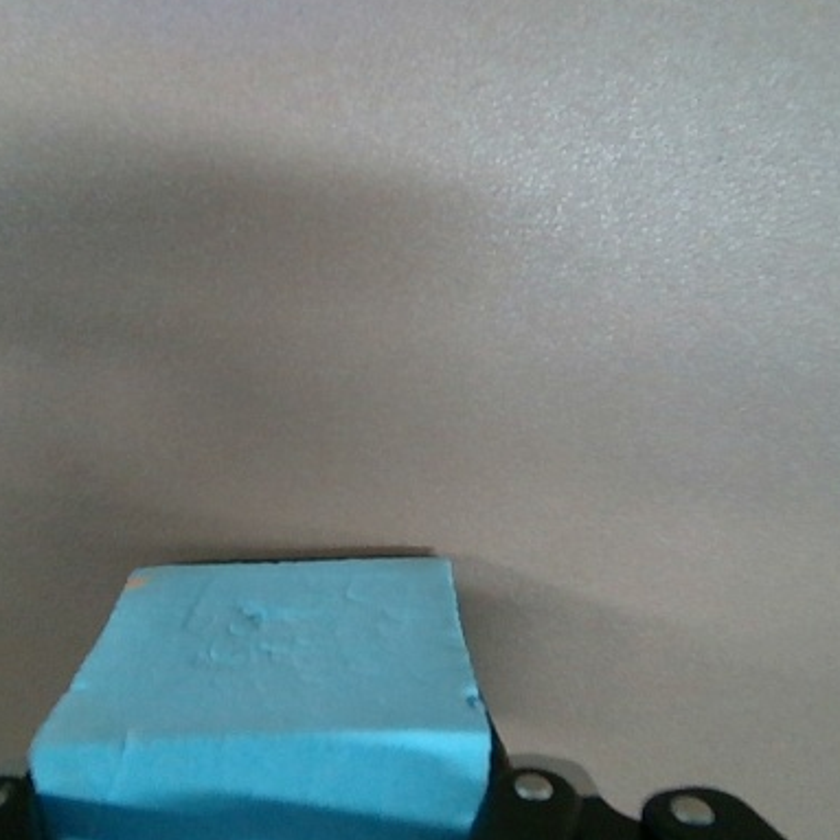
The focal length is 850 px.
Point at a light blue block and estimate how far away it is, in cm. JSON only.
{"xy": [266, 742], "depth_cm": 10.7}
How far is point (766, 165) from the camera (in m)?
0.149
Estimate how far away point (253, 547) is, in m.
0.169
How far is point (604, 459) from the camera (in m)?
0.162
